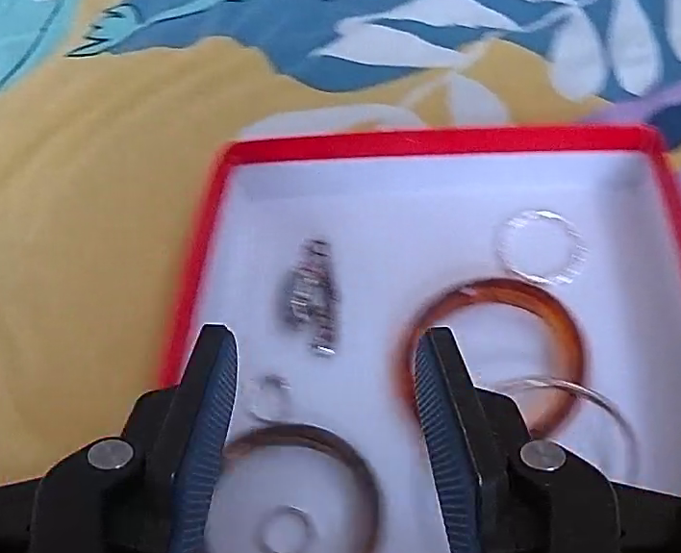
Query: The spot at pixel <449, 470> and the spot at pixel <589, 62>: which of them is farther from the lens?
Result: The spot at pixel <589, 62>
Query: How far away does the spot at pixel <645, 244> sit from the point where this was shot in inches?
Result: 9.4 inches
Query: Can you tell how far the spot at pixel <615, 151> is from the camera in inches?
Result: 9.8 inches
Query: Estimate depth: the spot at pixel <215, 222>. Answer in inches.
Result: 10.3 inches
